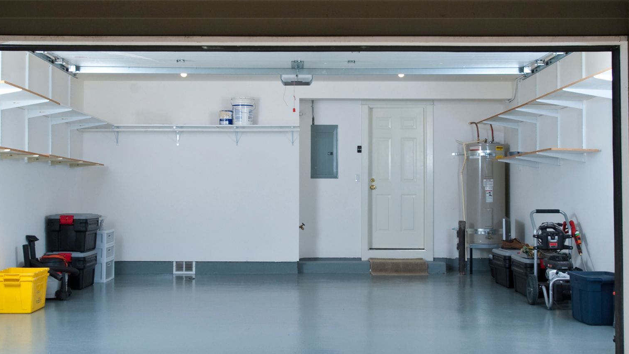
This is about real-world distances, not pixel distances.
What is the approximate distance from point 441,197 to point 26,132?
216 inches

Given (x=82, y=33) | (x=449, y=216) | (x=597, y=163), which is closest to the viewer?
(x=82, y=33)

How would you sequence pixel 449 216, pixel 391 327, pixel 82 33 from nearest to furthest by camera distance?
1. pixel 82 33
2. pixel 391 327
3. pixel 449 216

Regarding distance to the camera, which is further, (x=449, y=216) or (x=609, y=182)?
(x=449, y=216)

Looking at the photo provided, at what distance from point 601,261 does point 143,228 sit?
555 cm

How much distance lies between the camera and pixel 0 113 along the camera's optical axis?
542cm

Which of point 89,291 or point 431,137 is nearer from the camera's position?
point 89,291

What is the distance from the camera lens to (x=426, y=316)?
531 centimetres

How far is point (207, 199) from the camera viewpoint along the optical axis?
794cm

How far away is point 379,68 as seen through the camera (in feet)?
22.0

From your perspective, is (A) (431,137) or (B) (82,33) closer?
(B) (82,33)

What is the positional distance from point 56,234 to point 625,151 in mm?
5768

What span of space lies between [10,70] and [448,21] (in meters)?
4.02

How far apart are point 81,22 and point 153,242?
4.80m

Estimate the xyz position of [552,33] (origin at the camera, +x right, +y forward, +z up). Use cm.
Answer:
(144, 356, 87)

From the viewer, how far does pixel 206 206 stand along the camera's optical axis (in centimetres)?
794

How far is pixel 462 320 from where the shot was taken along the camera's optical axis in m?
5.12

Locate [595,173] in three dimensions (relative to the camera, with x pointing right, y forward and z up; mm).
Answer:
(2773, 5827, 34)

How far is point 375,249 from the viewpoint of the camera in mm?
8408

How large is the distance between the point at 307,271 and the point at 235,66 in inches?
119

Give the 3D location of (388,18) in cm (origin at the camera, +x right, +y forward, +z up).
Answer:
(45, 355, 96)

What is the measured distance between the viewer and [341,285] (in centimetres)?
694

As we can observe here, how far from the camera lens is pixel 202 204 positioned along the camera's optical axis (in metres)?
7.93
